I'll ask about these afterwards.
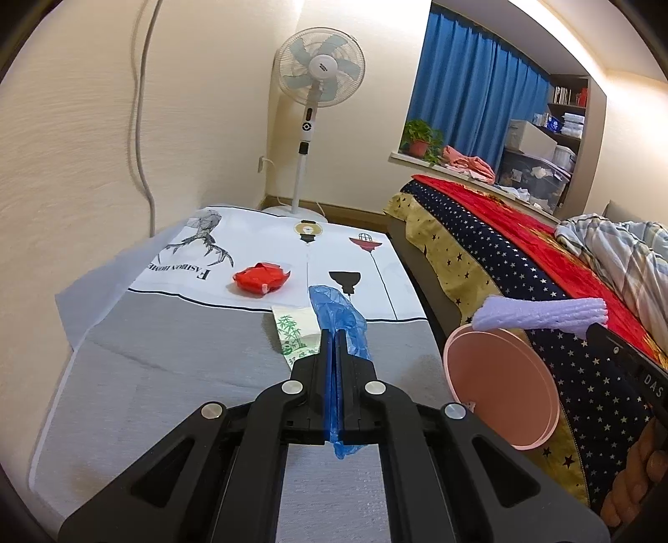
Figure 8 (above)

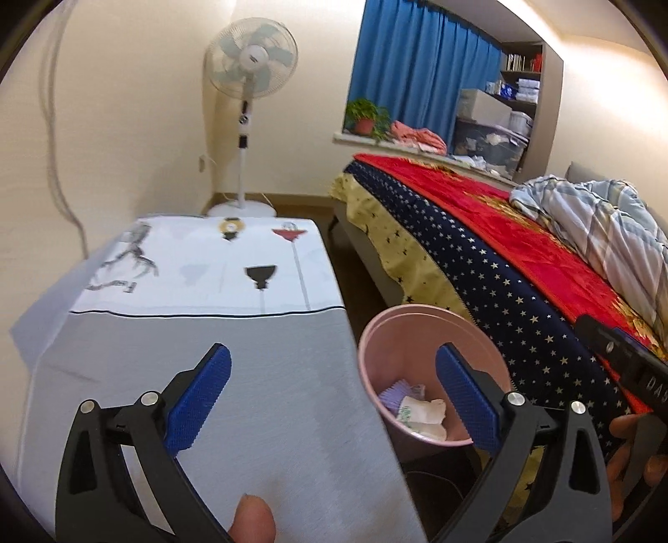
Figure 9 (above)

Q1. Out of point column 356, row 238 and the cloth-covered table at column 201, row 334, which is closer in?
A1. The nearer one is the cloth-covered table at column 201, row 334.

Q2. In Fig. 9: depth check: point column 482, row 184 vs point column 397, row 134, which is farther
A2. Point column 397, row 134 is the farther one.

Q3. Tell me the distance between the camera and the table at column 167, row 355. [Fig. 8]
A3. Roughly 23.6 centimetres.

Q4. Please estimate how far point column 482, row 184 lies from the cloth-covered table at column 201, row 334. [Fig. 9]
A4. Straight line: 133.4 centimetres.

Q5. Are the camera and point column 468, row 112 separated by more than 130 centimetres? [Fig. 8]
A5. Yep.

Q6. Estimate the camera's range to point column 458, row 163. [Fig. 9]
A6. It's 168.6 centimetres away.

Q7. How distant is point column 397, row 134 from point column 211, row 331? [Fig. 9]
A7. 189.5 centimetres or so.

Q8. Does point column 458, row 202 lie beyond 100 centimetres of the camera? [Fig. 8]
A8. Nope.

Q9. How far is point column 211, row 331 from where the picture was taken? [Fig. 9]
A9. Looks like 30.6 centimetres.

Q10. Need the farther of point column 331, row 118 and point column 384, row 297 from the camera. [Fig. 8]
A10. Point column 331, row 118 sits farther back.

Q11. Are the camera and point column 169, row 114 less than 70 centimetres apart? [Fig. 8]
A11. Yep.

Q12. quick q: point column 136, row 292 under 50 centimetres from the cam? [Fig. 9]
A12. Yep.

